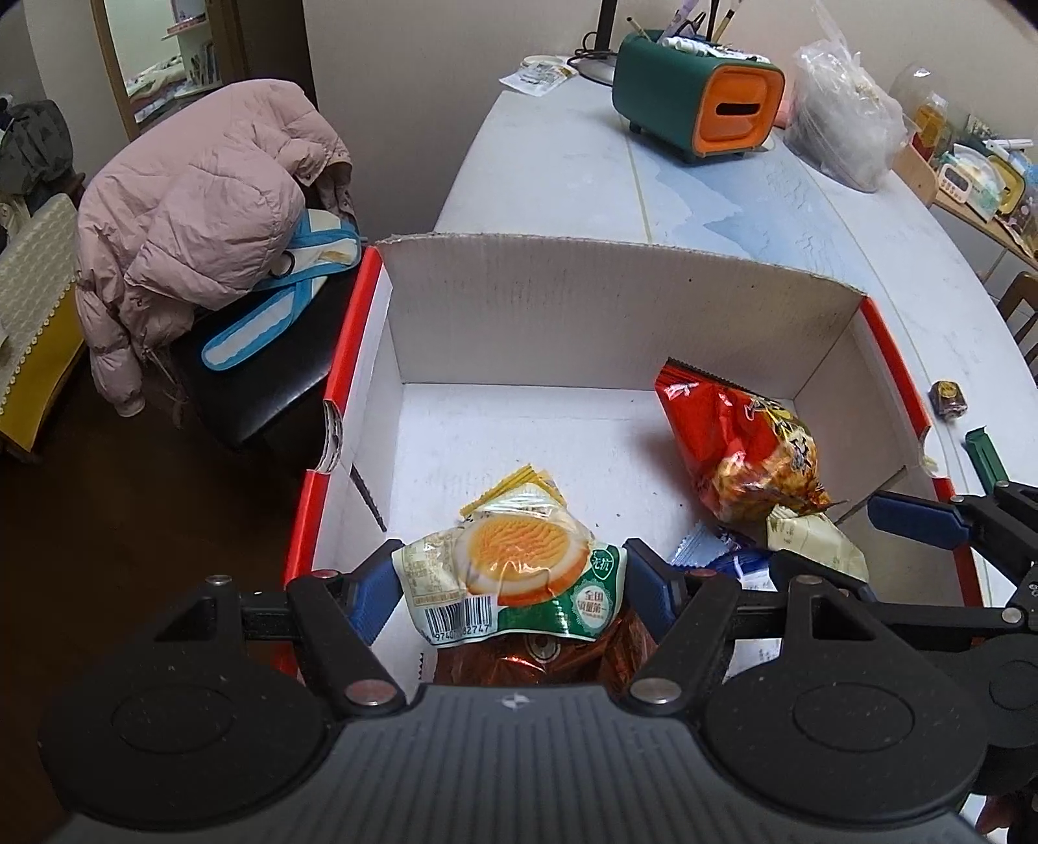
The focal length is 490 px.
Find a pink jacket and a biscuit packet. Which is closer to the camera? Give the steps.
Pink jacket: at (189, 215), depth ~ 55.8 cm
Biscuit packet: at (520, 567), depth ~ 12.4 cm
Depths: 12.4 < 55.8
Answer: biscuit packet
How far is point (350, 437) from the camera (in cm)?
17.4
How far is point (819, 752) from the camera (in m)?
0.041
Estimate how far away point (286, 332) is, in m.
0.714
